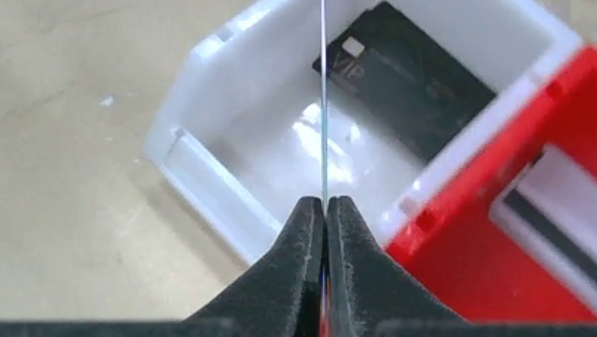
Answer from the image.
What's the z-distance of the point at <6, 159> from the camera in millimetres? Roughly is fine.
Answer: 344 millimetres
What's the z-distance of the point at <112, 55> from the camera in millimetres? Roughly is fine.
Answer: 369 millimetres
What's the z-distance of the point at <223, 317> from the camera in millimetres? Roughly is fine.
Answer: 80 millimetres
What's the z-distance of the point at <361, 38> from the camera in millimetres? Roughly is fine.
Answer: 363 millimetres
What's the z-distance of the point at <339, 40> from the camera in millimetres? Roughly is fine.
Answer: 363 millimetres
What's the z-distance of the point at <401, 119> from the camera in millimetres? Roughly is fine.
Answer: 348 millimetres
